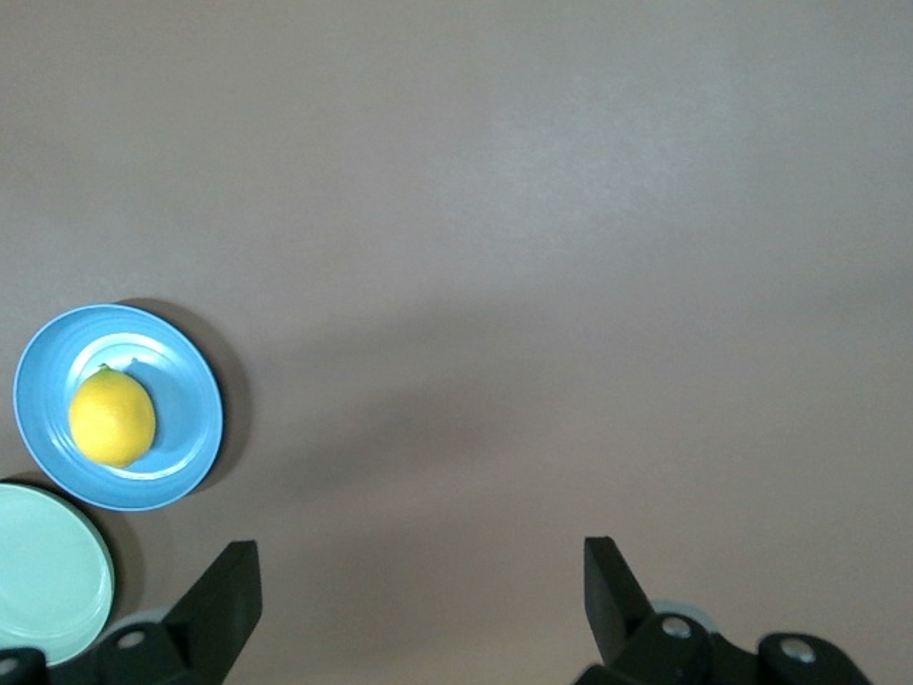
Distance from the fingertips to the lemon: 41.8 centimetres.
